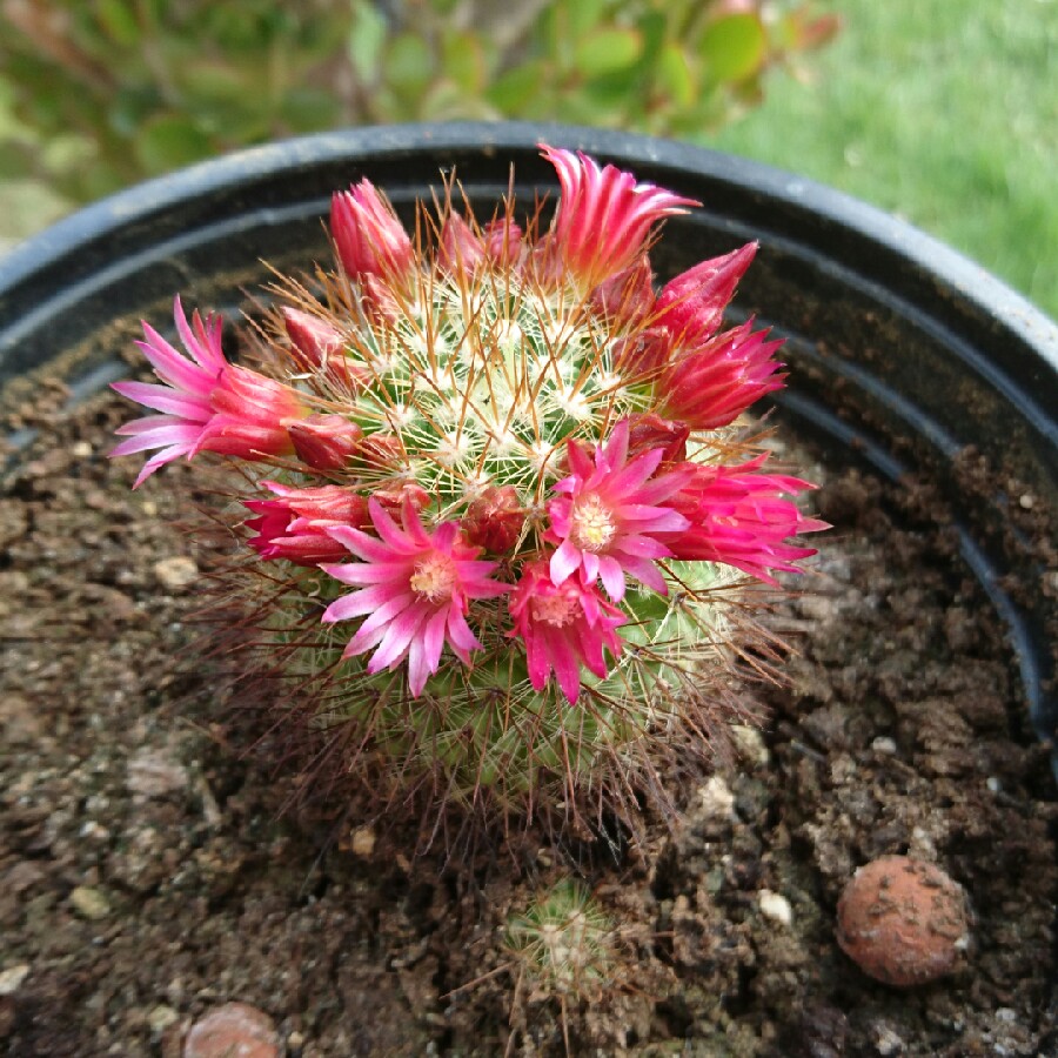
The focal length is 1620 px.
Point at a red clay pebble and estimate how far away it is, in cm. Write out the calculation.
Pixel: (903, 921)
Endpoints: (844, 891), (965, 952)
Apparent size = sqrt((965 - 844)**2 + (952 - 891)**2) = 136 px
Actual size ~ 1.4 cm
Depth = focal length * actual size / apparent size = 1620 * 1.4 / 136 = 16.7 cm
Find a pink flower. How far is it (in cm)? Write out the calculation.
Pixel: (409, 593)
Endpoints: (376, 501), (421, 691)
Apparent size = sqrt((421 - 376)**2 + (691 - 501)**2) = 195 px
Actual size ~ 1.7 cm
Depth = focal length * actual size / apparent size = 1620 * 1.7 / 195 = 14.1 cm
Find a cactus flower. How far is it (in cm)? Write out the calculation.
Pixel: (205, 402)
Endpoints: (115, 383), (301, 416)
Apparent size = sqrt((301 - 115)**2 + (416 - 383)**2) = 189 px
Actual size ~ 1.8 cm
Depth = focal length * actual size / apparent size = 1620 * 1.8 / 189 = 15.4 cm
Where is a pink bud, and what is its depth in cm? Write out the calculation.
Pixel: (305, 522)
Endpoints: (248, 528), (367, 513)
Apparent size = sqrt((367 - 248)**2 + (528 - 513)**2) = 120 px
Actual size ~ 1.1 cm
Depth = focal length * actual size / apparent size = 1620 * 1.1 / 120 = 14.9 cm
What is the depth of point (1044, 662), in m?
0.188
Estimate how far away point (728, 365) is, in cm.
15.7
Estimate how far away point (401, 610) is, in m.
0.145
